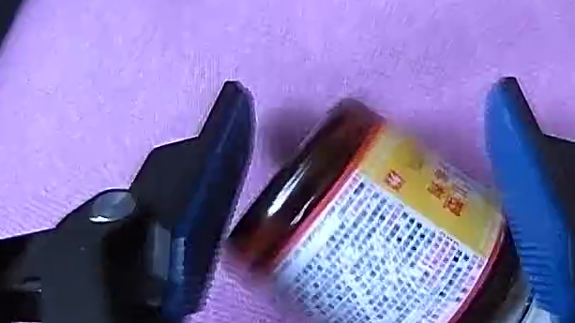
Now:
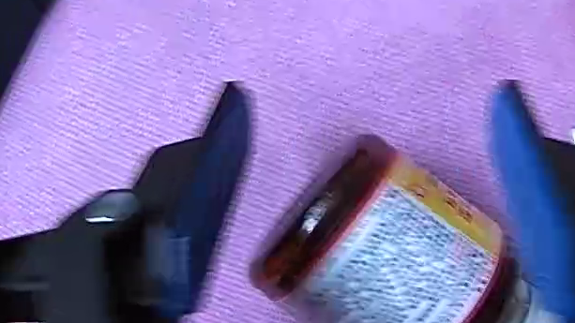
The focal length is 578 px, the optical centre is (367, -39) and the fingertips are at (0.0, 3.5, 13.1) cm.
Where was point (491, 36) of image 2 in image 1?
[503, 4]
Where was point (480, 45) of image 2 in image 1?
[492, 14]
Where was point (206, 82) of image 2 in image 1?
[195, 59]
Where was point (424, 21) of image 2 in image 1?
out of view
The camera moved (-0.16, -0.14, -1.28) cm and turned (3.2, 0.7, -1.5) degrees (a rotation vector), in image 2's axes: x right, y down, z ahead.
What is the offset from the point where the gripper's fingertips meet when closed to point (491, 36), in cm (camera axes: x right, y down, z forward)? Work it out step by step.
In image 1: (503, 4)
Lens distortion: small
Without the rotation = (503, 4) rotated by (-3.2, -0.7, 1.5) degrees = (495, 40)
Disparity in x = 495 - 491 = 4 px, too small to triangulate
Depth by eye ~ 16.9 cm
Right of the camera = (x - centre x) * depth / focal length = (491 - 367) * 16.9 / 578 = 3.6 cm
Down from the camera = (y - centre y) * depth / focal length = (36 - (-39)) * 16.9 / 578 = 2.2 cm
From the fingertips = (right, down, depth) - fingertips = (3.6, 2.2, 16.9) - (0.0, 3.5, 13.1) = (3.6, -1.3, 3.8) cm
Is that point where the fingertips would close? no
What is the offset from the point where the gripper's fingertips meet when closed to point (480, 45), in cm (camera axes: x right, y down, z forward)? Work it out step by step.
In image 1: (492, 14)
Lens distortion: small
Without the rotation = (492, 14) rotated by (-3.2, -0.7, 1.5) degrees = (484, 50)
Disparity in y = 50 - 45 = 5 px, too small to triangulate
Depth by eye ~ 16.8 cm
Right of the camera = (x - centre x) * depth / focal length = (480 - 367) * 16.8 / 578 = 3.3 cm
Down from the camera = (y - centre y) * depth / focal length = (45 - (-39)) * 16.8 / 578 = 2.4 cm
From the fingertips = (right, down, depth) - fingertips = (3.3, 2.4, 16.8) - (0.0, 3.5, 13.1) = (3.3, -1.1, 3.7) cm
Is that point where the fingertips would close? no
